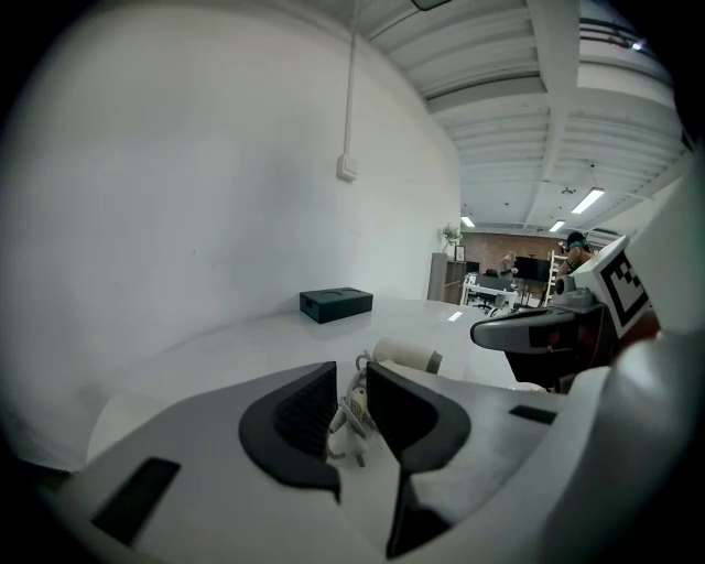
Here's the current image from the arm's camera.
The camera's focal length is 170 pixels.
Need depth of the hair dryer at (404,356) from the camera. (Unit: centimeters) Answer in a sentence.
Along the camera's viewing axis, the hair dryer at (404,356) is 25.8 centimeters out.
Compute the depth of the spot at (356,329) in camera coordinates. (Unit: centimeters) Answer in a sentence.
From the lens, the spot at (356,329) is about 49.0 centimeters away.
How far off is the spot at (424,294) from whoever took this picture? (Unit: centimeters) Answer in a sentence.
In this image, the depth of the spot at (424,294) is roughly 136.9 centimeters.
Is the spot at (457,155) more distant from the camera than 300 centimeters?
no
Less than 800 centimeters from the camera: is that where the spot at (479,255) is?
yes
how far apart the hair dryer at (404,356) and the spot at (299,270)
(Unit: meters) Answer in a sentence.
The real-world distance between the hair dryer at (404,356) and the spot at (299,270) is approximately 0.457 meters.
